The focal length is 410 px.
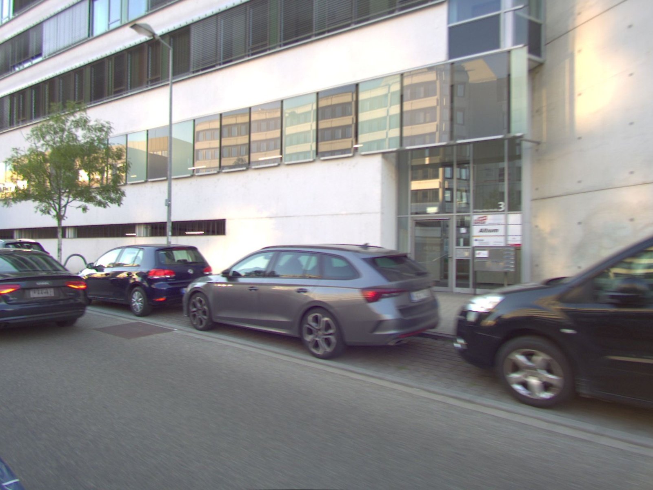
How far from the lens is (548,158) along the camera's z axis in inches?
436

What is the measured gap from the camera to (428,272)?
557 centimetres

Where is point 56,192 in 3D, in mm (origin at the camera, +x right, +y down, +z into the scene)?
(-7706, -1443, 11139)

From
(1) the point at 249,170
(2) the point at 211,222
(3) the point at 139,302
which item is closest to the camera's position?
(3) the point at 139,302

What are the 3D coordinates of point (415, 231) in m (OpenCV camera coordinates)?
(2.80, -0.42, 13.02)

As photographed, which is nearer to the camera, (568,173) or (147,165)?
(568,173)

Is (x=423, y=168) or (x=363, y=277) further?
(x=423, y=168)

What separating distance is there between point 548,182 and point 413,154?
195 inches

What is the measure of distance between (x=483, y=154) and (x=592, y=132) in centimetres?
620

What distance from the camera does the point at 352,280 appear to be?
488cm

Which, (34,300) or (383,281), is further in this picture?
(34,300)

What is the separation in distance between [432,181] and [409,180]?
281cm

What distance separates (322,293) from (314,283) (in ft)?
0.71

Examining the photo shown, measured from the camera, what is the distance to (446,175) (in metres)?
16.8

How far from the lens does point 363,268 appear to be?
16.8 feet

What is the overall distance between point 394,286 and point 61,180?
11.9 m

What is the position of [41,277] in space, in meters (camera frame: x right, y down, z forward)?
(-4.07, 0.46, 5.58)

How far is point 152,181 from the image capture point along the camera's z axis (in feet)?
54.8

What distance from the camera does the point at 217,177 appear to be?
15.1m

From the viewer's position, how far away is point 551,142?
10973 millimetres

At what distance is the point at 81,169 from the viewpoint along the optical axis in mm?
13030

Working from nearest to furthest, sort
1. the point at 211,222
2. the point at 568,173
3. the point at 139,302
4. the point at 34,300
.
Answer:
the point at 34,300
the point at 139,302
the point at 568,173
the point at 211,222

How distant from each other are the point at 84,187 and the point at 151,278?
5871 millimetres
